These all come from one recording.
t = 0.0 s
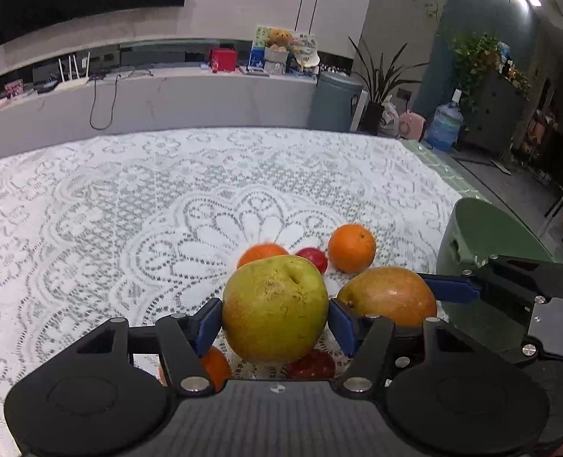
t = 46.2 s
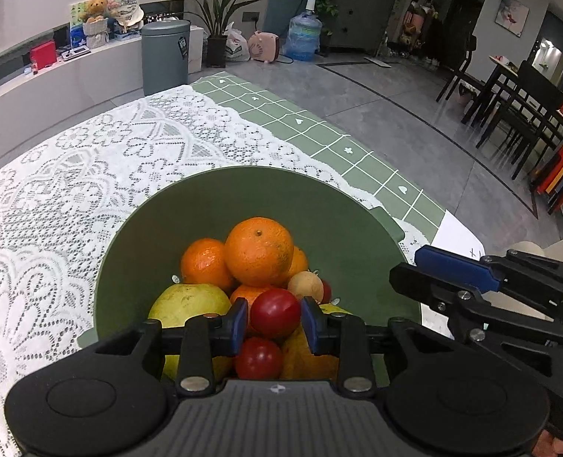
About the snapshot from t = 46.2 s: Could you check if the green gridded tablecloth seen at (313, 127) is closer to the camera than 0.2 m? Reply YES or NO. NO
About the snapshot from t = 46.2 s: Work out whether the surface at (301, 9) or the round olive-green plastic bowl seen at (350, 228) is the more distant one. The surface at (301, 9)
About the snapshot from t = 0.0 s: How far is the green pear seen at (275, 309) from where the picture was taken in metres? 0.12 m
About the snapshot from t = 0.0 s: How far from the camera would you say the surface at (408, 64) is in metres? 1.80 m
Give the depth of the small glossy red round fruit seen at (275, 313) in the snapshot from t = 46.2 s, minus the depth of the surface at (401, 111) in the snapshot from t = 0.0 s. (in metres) -1.94 m
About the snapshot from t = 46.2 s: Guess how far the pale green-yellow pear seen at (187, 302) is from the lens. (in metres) 0.15 m
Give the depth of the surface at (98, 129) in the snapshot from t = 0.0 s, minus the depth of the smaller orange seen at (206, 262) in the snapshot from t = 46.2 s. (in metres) 0.98 m
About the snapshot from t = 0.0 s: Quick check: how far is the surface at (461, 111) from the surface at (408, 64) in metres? 0.70 m
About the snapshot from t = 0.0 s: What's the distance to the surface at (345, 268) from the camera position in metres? 0.25 m
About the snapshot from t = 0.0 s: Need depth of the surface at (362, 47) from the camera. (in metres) 1.60 m
